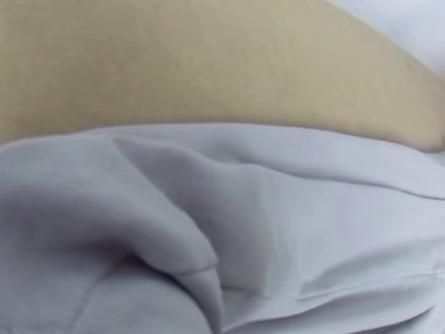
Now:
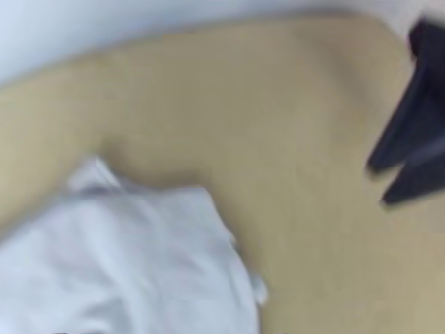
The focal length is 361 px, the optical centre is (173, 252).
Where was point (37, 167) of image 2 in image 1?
[275, 52]
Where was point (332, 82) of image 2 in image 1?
[438, 119]
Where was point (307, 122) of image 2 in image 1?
[434, 146]
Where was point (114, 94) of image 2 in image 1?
[327, 29]
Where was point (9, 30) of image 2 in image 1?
out of view
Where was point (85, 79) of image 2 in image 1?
out of view
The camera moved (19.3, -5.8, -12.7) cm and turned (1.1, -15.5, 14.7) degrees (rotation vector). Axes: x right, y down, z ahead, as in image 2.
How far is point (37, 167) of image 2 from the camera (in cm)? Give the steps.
In image 1: (275, 52)
Lens distortion: too large to triangulate
Estimated depth ≈ 29.3 cm
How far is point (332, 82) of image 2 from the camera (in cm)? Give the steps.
In image 1: (438, 119)
Lens distortion: too large to triangulate
Estimated depth ≈ 40.8 cm
